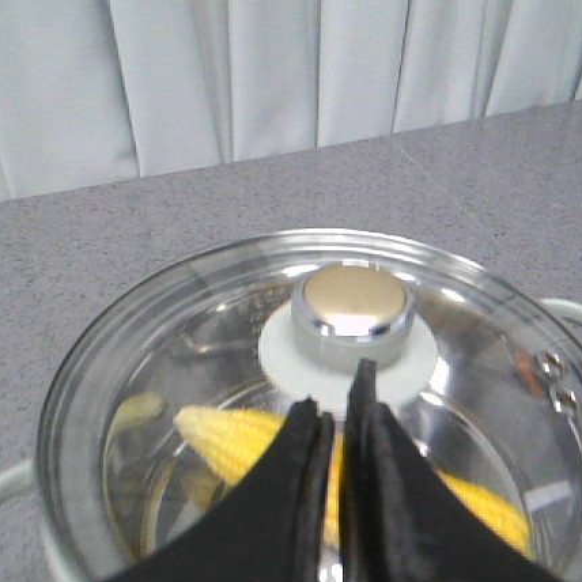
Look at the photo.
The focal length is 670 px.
Q: Copying the photo's arrangement of the lid knob at (351, 309) and the corn at (230, 438) onto a shelf, which side would the corn at (230, 438) occupy, right or left?
A: left
Q: To help a person at the camera spot the corn at (230, 438), should I tell them it's left or right of the lid knob at (351, 309)?
A: left
